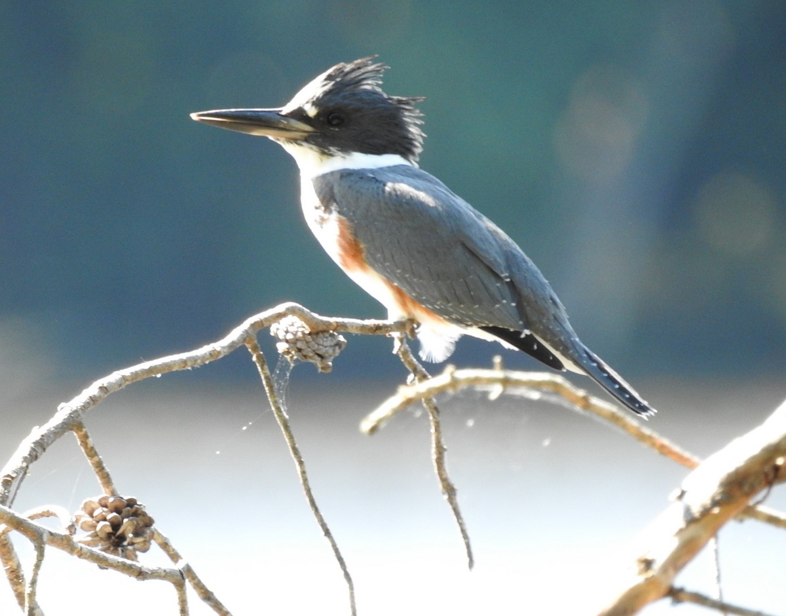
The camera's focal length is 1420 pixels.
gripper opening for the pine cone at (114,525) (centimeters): 4.1
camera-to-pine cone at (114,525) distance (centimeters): 73.1
